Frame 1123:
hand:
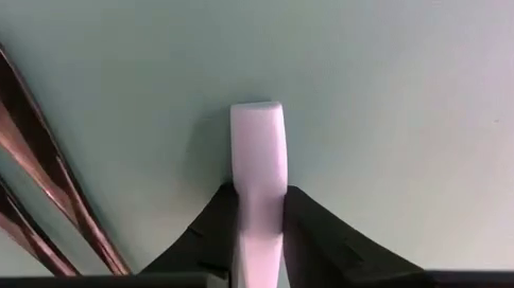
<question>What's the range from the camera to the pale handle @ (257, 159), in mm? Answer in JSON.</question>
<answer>{"result_mm": 91}</answer>
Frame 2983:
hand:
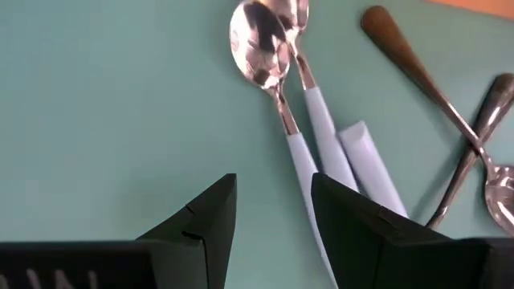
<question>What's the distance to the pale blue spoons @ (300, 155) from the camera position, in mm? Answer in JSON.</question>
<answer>{"result_mm": 143}</answer>
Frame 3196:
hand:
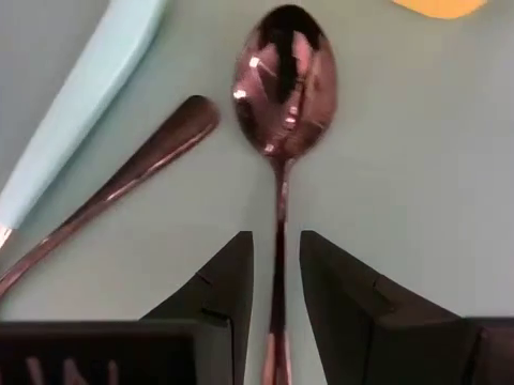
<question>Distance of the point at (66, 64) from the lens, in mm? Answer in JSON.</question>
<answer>{"result_mm": 149}</answer>
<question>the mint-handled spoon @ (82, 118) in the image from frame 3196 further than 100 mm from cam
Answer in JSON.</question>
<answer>{"result": true}</answer>
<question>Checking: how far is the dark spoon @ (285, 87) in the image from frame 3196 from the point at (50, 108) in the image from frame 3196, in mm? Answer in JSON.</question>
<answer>{"result_mm": 101}</answer>
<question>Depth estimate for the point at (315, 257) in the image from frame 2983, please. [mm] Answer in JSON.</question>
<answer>{"result_mm": 150}</answer>
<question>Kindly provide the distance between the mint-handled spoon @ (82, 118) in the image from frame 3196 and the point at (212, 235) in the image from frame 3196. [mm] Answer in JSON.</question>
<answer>{"result_mm": 70}</answer>
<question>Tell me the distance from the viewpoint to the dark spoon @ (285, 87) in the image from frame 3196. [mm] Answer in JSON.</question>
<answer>{"result_mm": 126}</answer>
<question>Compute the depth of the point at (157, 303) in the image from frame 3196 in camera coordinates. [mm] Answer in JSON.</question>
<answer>{"result_mm": 135}</answer>
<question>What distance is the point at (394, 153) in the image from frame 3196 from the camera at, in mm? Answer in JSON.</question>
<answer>{"result_mm": 138}</answer>
